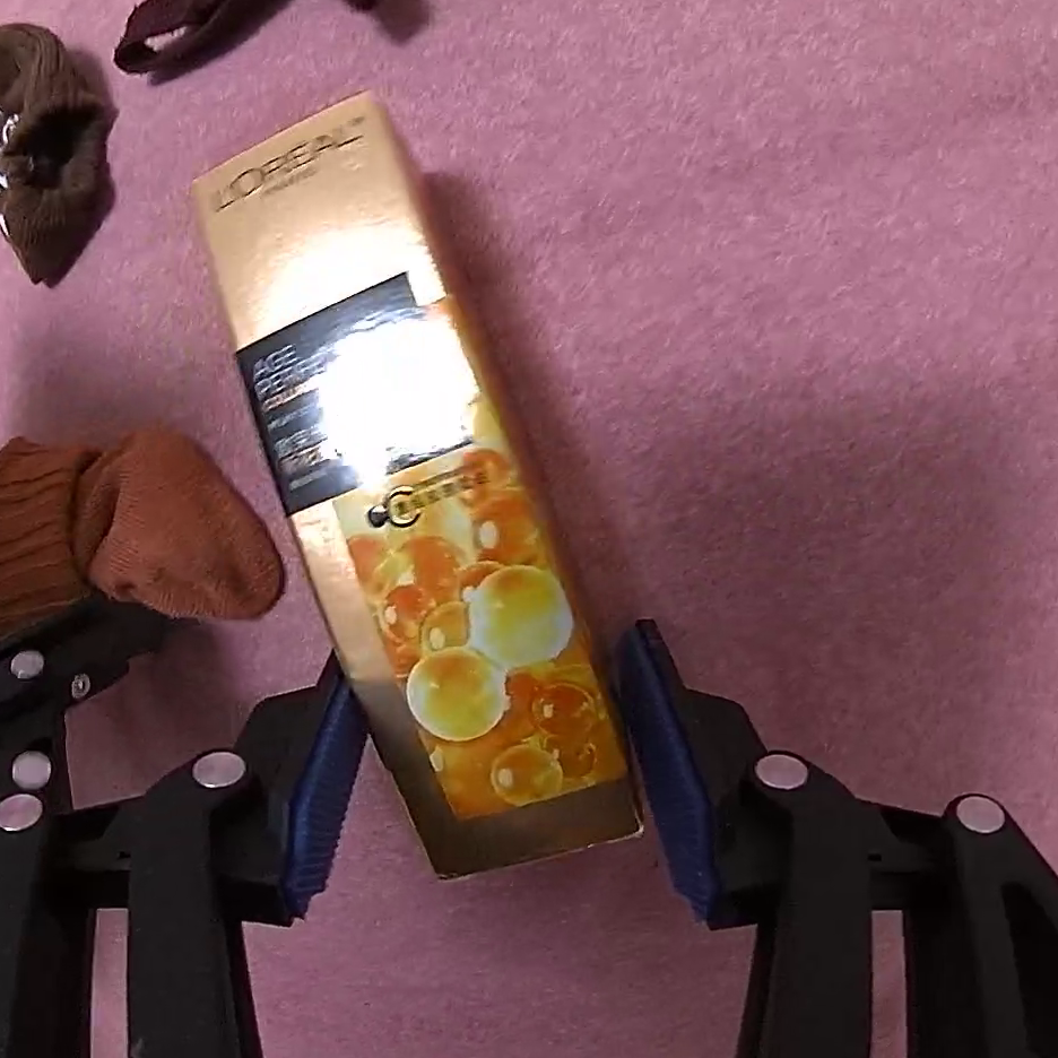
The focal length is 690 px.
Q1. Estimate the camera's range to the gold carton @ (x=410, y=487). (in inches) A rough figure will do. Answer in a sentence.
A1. The gold carton @ (x=410, y=487) appears at a camera distance of 4 inches.

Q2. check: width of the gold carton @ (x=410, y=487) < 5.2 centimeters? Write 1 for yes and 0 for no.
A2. 1

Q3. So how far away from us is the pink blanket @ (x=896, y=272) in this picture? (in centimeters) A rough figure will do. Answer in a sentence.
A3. From the lens, the pink blanket @ (x=896, y=272) is about 11 centimeters away.

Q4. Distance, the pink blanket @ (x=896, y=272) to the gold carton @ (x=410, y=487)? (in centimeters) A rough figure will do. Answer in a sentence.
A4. A straight line from the pink blanket @ (x=896, y=272) to the gold carton @ (x=410, y=487) would be 10 centimeters long.

